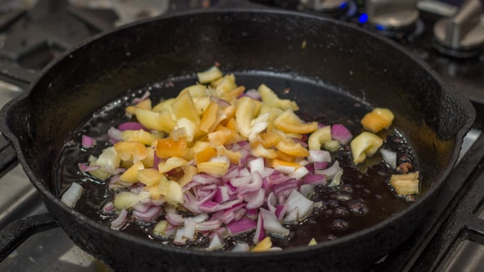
* **the pile of chopped vegetables actual length (metres):** 0.22
* **max dimension of the yellow vegetable piece at 294,123 (metres):** 0.03
* **object length the diced orange pepper at 131,150 (metres):** 0.02
